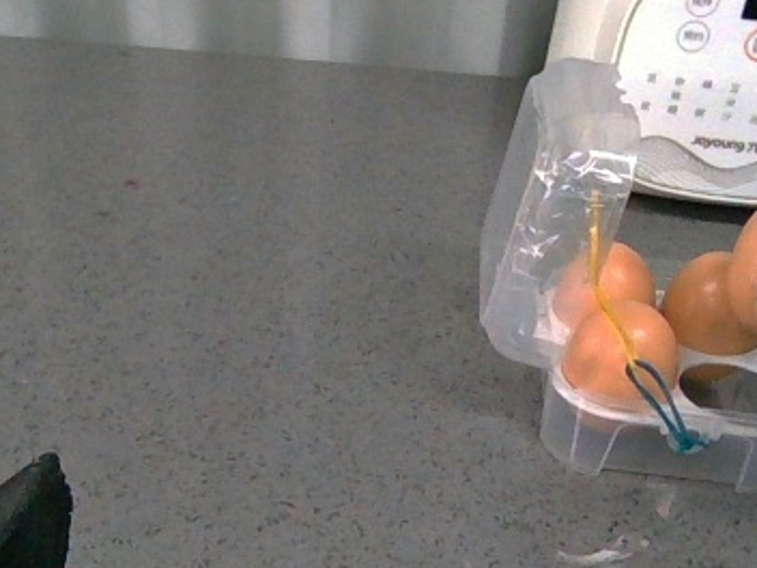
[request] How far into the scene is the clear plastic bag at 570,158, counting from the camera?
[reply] about 271 millimeters
